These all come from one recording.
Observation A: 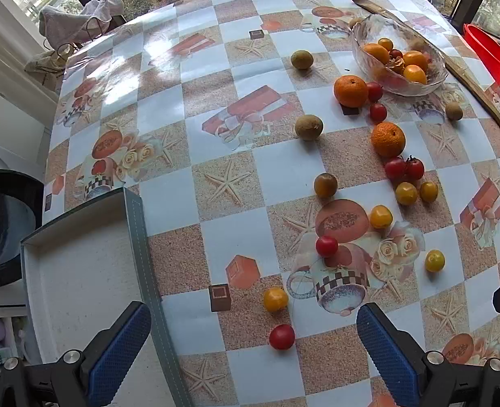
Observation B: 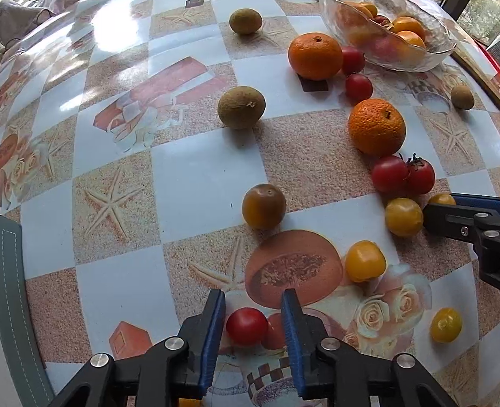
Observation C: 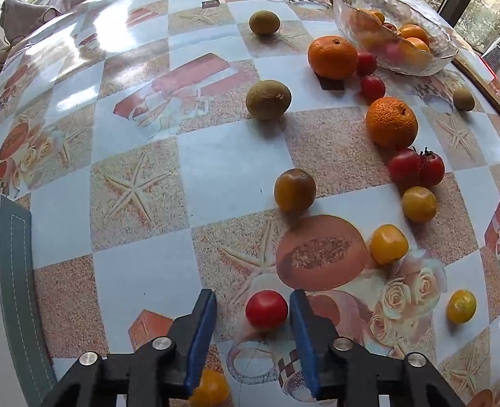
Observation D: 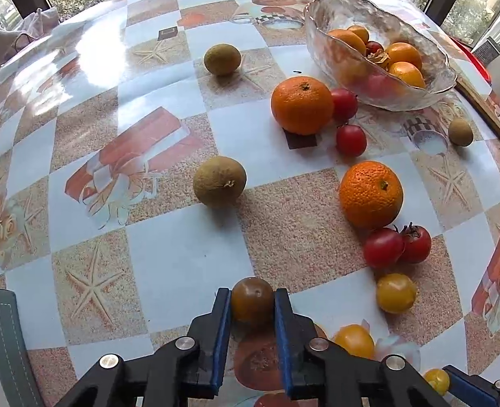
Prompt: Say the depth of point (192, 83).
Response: Approximately 6.8 inches.

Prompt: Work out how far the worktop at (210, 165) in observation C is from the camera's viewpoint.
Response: Roughly 5.8 inches from the viewpoint.

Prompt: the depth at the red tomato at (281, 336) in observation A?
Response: It's about 7.4 inches away.

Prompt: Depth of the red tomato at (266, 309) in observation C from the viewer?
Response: That's 4.3 inches.

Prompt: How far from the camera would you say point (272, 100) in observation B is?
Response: It's 6.3 inches away.

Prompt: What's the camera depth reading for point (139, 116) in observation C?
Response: Point (139, 116) in observation C sits about 6.3 inches away.

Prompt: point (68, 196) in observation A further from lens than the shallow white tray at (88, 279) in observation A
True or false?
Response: True.

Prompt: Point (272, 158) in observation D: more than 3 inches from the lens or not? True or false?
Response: True.

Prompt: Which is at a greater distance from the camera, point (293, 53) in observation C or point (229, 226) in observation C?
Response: It's point (293, 53) in observation C.

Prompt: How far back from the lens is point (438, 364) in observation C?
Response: Approximately 4.0 inches.

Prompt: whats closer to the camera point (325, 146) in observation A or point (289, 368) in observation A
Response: Pretty sure it's point (289, 368) in observation A.

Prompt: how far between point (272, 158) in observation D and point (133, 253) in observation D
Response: It comes to 3.9 inches.

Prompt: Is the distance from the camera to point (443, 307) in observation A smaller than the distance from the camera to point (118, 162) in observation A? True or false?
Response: True.

